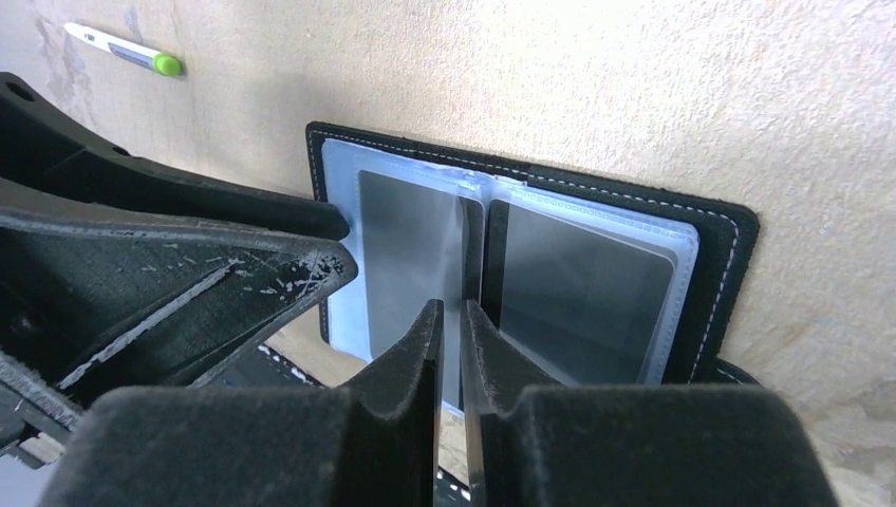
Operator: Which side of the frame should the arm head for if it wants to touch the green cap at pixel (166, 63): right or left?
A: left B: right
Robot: A
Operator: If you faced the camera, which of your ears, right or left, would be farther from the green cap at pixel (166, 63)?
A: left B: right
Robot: A
